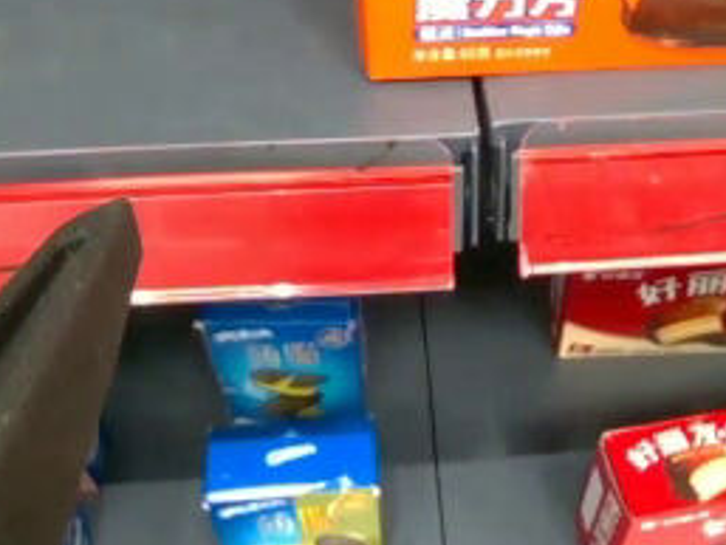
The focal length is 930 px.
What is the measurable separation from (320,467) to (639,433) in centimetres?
17.9

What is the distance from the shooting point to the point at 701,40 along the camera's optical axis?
290 millimetres

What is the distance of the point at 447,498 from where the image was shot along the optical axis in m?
0.596

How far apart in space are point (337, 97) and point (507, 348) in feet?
1.261

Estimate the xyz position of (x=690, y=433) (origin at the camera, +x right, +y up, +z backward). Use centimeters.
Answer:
(18.5, -9.1, -51.0)

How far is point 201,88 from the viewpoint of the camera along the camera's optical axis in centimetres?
30.6

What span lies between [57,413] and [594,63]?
243 millimetres

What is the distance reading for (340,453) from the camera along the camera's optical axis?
48.7 centimetres

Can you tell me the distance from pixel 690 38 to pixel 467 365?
39.0 centimetres

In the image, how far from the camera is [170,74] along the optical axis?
310 mm

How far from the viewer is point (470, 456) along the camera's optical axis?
612mm

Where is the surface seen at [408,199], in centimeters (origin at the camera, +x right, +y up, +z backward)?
(1.5, 2.3, -29.8)

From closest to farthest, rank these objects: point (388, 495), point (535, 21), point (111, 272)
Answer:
1. point (111, 272)
2. point (535, 21)
3. point (388, 495)

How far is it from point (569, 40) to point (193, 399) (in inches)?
16.61

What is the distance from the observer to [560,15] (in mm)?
286

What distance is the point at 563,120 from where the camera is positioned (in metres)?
0.295

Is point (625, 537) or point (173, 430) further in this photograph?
point (173, 430)

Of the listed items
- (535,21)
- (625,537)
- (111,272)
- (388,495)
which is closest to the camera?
(111,272)

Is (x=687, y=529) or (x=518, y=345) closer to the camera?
(x=687, y=529)

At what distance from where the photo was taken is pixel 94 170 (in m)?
0.290

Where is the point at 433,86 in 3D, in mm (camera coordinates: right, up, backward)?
(24, 62, -310)

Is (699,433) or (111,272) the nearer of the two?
(111,272)

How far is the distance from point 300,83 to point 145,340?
399 millimetres
